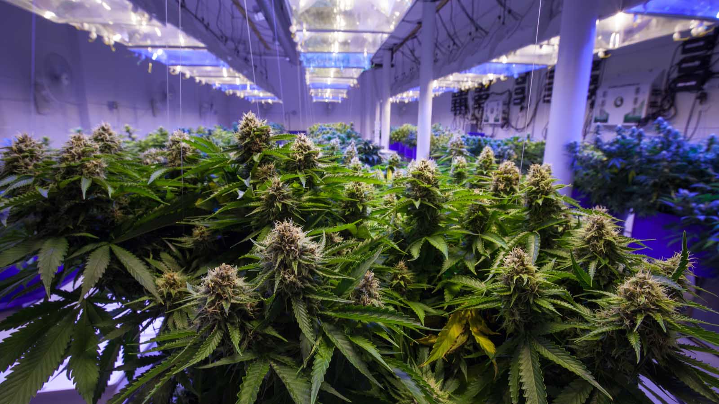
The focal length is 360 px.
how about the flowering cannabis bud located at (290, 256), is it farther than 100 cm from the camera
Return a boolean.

False

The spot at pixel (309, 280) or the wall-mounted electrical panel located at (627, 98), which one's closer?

The spot at pixel (309, 280)

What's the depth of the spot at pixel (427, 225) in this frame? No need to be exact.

Approximately 77 cm

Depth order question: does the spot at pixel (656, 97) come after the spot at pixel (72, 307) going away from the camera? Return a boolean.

True

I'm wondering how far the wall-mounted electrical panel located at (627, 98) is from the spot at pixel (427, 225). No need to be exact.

Approximately 314 cm

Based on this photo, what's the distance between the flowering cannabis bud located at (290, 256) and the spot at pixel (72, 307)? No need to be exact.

Approximately 50 cm

